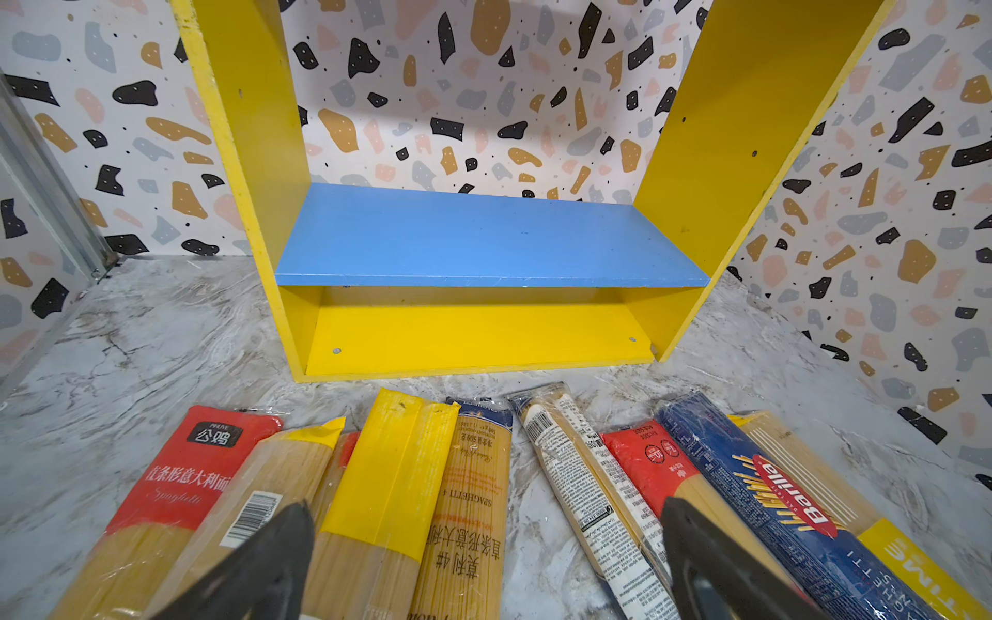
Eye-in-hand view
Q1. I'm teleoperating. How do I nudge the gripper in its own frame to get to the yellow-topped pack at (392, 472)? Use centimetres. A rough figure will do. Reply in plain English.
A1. It's 8cm to the left, 15cm down and 16cm forward in the gripper's frame.

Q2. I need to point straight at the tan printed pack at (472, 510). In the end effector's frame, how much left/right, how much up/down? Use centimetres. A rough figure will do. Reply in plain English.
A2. The in-plane displacement from the gripper axis to the tan printed pack at (472, 510) amounts to 1cm to the left and 19cm down.

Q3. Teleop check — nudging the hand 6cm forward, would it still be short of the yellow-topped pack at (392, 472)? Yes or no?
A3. yes

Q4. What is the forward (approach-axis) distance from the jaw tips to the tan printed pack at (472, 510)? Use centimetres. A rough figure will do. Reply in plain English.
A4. Still 15cm.

